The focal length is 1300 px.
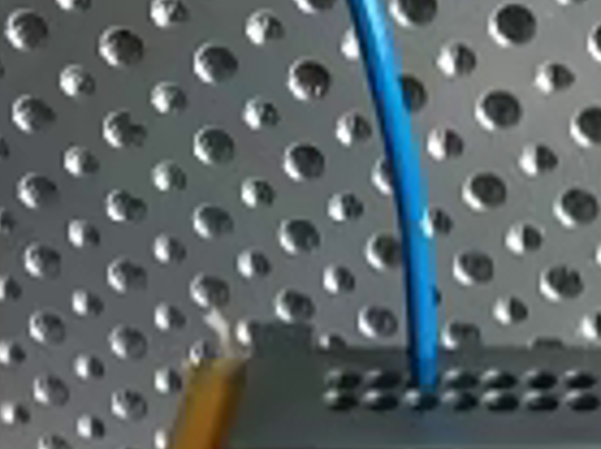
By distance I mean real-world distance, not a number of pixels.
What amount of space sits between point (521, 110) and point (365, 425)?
0.163 m

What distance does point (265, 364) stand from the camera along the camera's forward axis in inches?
4.84

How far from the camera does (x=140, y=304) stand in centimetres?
31.8

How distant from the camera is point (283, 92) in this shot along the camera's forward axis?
0.277m

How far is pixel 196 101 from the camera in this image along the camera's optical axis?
0.283 m

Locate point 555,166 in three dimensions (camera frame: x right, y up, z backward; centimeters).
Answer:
(5.4, 1.3, -27.4)

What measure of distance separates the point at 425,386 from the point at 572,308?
0.182 m

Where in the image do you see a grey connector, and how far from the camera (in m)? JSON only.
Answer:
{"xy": [460, 416], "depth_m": 0.114}

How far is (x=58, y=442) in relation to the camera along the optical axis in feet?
1.167

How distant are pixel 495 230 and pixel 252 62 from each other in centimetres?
6.4

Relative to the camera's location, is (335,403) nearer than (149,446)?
Yes

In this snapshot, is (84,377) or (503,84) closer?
(503,84)

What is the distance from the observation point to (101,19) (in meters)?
0.277

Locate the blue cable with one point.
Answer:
(374, 36)

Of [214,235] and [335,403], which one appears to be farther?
[214,235]

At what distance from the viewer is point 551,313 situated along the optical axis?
29.3 centimetres

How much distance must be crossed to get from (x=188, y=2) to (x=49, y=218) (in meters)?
0.068

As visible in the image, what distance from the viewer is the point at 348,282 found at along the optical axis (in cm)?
30.4

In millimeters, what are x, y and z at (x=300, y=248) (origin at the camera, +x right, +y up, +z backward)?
(0, -5, -299)
